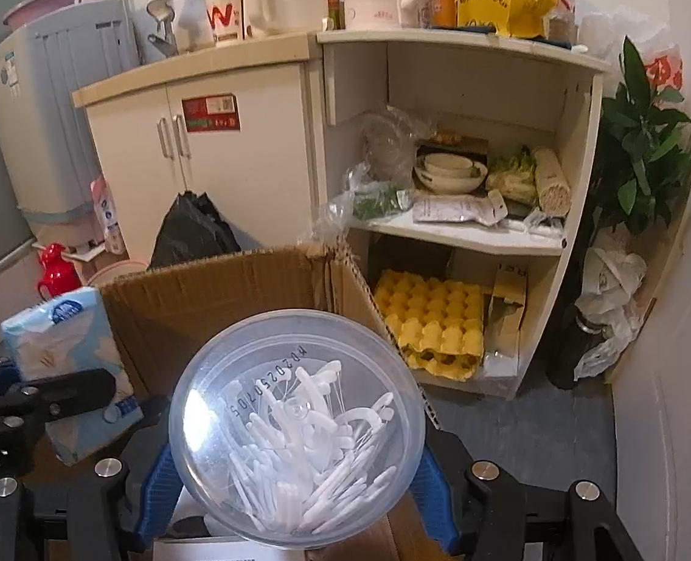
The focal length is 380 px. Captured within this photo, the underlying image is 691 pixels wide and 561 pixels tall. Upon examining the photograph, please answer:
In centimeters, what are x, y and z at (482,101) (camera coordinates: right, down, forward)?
(35.7, -44.8, 83.1)

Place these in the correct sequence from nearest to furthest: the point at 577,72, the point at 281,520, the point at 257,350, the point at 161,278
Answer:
the point at 281,520 → the point at 257,350 → the point at 161,278 → the point at 577,72

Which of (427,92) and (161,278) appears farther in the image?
(427,92)

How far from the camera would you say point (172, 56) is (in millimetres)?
917

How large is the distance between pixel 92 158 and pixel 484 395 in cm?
131.7

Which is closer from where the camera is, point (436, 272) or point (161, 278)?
point (161, 278)

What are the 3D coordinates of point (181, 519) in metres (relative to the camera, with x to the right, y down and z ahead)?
(-0.113, 0.173, 0.212)

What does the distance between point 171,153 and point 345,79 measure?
42.9 cm

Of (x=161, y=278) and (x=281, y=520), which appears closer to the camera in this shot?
(x=281, y=520)

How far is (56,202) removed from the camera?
2.914 feet

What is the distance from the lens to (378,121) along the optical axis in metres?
0.72

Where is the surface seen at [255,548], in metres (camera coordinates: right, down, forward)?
(-0.045, 0.149, 0.166)

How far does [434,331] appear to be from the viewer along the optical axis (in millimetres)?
862

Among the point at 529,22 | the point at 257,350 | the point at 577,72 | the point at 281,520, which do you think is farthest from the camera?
the point at 577,72

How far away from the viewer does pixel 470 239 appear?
66.5cm

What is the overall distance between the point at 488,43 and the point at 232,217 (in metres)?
0.63

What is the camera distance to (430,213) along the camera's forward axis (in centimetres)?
72.2

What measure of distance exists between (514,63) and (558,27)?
0.21m

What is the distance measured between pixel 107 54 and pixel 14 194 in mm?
684

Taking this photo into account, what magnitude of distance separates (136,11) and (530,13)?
4.109 feet

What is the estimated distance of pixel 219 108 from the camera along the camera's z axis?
2.172 ft

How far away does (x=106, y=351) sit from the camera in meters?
0.14

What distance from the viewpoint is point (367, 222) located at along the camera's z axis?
2.290 feet
